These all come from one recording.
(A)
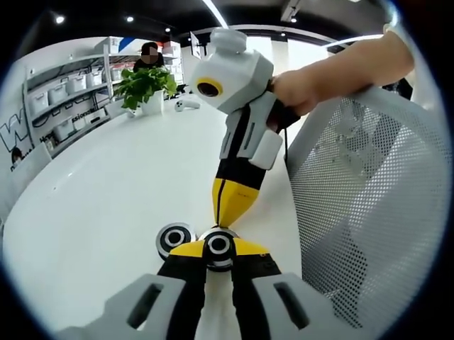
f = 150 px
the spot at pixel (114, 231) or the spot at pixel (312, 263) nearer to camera Should be the spot at pixel (312, 263).
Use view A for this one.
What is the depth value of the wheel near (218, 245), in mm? I'd estimate 126mm.
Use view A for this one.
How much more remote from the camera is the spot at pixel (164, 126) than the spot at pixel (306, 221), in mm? I'd say 317mm.
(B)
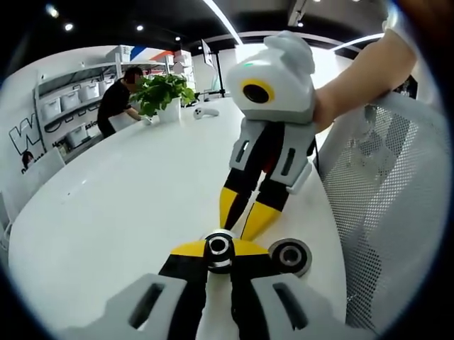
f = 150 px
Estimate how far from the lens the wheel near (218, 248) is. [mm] Depth: 130mm.
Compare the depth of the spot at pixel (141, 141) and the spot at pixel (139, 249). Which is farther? The spot at pixel (141, 141), I'd say.
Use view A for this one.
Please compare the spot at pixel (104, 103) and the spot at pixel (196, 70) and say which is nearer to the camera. The nearer one is the spot at pixel (196, 70).
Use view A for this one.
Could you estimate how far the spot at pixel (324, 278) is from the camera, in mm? Around 97mm.
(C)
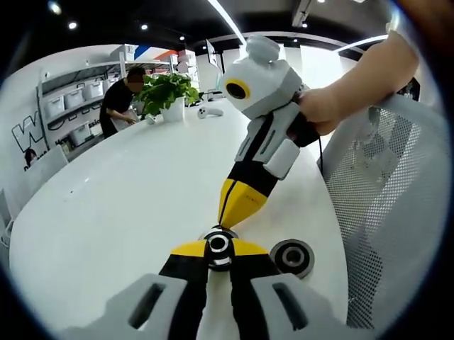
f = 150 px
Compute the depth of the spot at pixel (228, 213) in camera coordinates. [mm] 139mm from the camera.
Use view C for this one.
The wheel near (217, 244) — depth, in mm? I'd say 131mm.
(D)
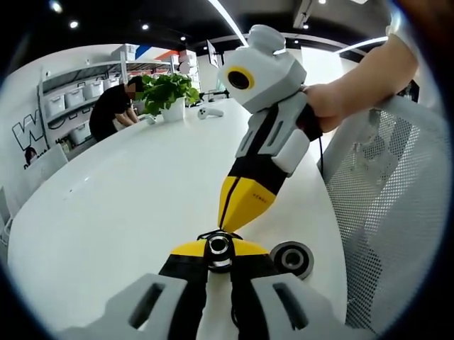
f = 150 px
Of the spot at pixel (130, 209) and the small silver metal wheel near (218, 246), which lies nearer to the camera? The small silver metal wheel near (218, 246), by the look of it.
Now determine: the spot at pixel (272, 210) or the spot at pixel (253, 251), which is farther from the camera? Probably the spot at pixel (272, 210).
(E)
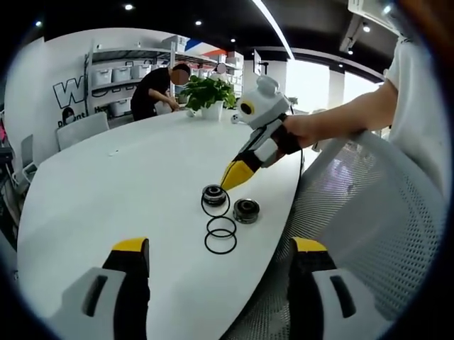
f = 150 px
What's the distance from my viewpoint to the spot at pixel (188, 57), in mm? Its depth is about 2440mm.
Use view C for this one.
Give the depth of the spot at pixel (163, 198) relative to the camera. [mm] About 219mm from the camera.
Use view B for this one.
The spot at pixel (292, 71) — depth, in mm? It's 90mm away.
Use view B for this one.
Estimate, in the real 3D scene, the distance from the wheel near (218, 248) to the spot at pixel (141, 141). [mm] Approximately 543mm.
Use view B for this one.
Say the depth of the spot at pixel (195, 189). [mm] Depth: 232mm.
